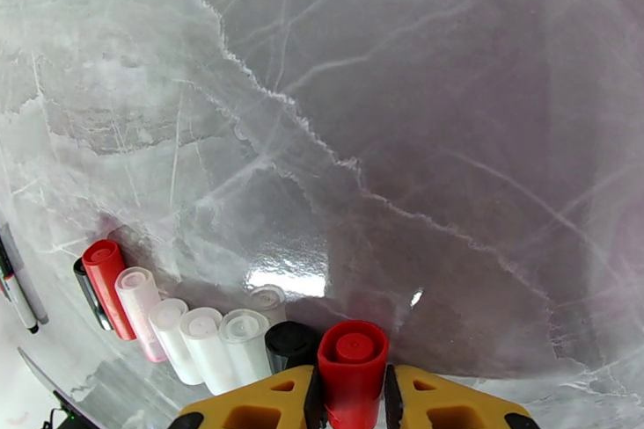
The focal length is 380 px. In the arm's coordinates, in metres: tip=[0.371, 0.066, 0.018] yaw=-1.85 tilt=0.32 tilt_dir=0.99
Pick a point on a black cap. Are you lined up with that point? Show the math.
Black cap: pixel (292, 346)
Spot straight below the gripper: (359, 379)
Gap right in the image: about -0.018 m
Gap up in the image: about 0.008 m
Image right, in the arm's axes = (cos(yaw), sin(yaw)) = (cos(-1.85), sin(-1.85)) = (-0.276, -0.961)
Image up, in the arm's axes = (-sin(yaw), cos(yaw)) = (0.961, -0.276)
Move = gap right * image right + gap up * image up = -0.018 * (-0.276, -0.961) + 0.008 * (0.961, -0.276) = (0.013, 0.015) m
Goal = tip + move = (0.371, 0.066) + (0.013, 0.015) = (0.384, 0.081) m
Distance to move = sqrt(0.013^2 + 0.015^2) = 0.01985 m
Lined up (within 0.02 m)? 0.01985 < 0.02, so yes
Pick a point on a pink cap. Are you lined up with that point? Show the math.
Pink cap: pixel (139, 308)
Spot straight below the gripper: (359, 379)
Gap right in the image: about -0.079 m
Gap up in the image: about 0.003 m
Image right, in the arm's axes = (cos(yaw), sin(yaw)) = (cos(-1.85), sin(-1.85)) = (-0.276, -0.961)
Image up, in the arm's axes = (-sin(yaw), cos(yaw)) = (0.961, -0.276)
Move = gap right * image right + gap up * image up = -0.079 * (-0.276, -0.961) + 0.003 * (0.961, -0.276) = (0.025, 0.075) m
Goal = tip + move = (0.371, 0.066) + (0.025, 0.075) = (0.396, 0.141) m
Distance to move = sqrt(0.025^2 + 0.075^2) = 0.079 m
Lined up (within 0.02 m)? 0.079 >= 0.02, so no
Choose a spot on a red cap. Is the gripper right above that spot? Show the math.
Red cap: pixel (106, 281)
Spot straight below the gripper: (359, 379)
Gap right in the image: about -0.093 m
Gap up in the image: about 0.011 m
Image right, in the arm's axes = (cos(yaw), sin(yaw)) = (cos(-1.85), sin(-1.85)) = (-0.276, -0.961)
Image up, in the arm's axes = (-sin(yaw), cos(yaw)) = (0.961, -0.276)
Move = gap right * image right + gap up * image up = -0.093 * (-0.276, -0.961) + 0.011 * (0.961, -0.276) = (0.036, 0.086) m
Goal = tip + move = (0.371, 0.066) + (0.036, 0.086) = (0.407, 0.152) m
Distance to move = sqrt(0.036^2 + 0.086^2) = 0.093 m
Lined up (within 0.02 m)? 0.093 >= 0.02, so no
